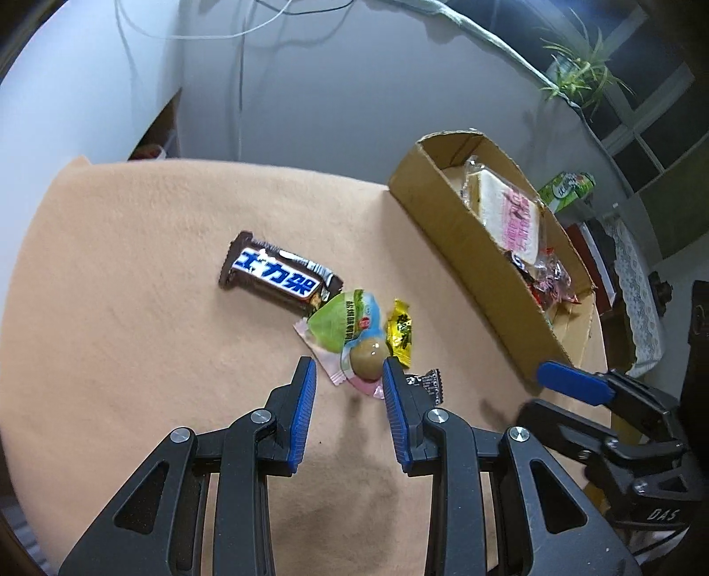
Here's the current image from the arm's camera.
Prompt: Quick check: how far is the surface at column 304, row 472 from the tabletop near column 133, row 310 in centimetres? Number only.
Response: 15.3

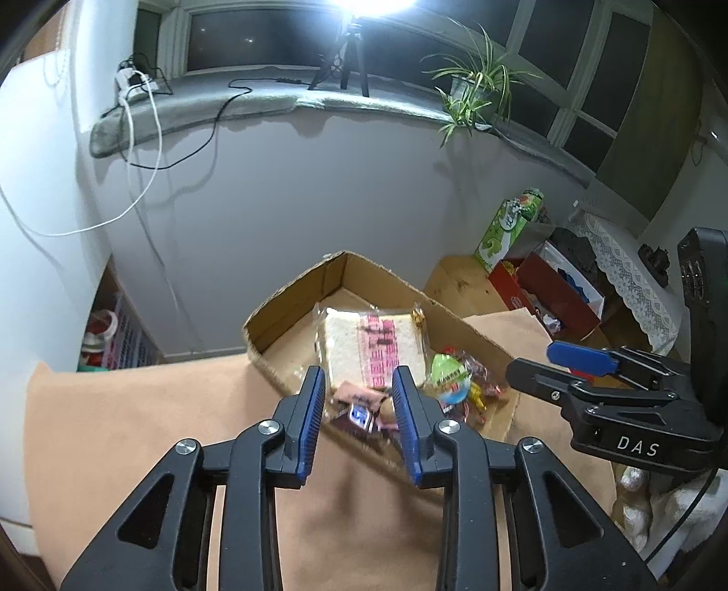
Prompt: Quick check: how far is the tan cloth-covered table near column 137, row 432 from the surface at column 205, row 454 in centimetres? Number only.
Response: 23.7

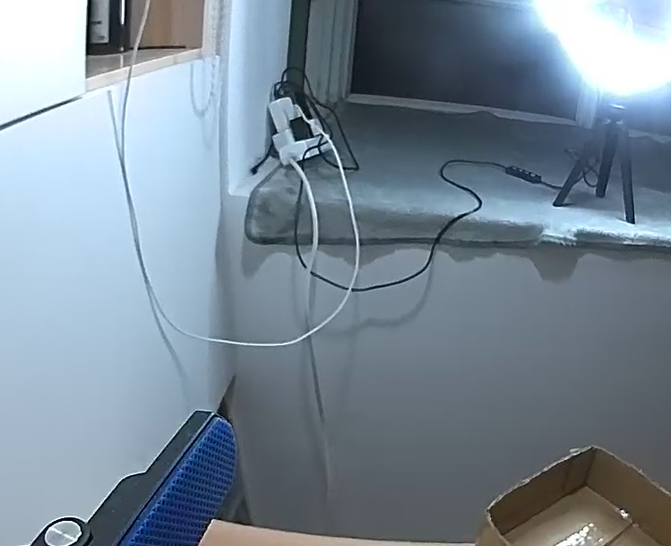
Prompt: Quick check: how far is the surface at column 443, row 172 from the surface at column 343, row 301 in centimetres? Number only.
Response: 27.9

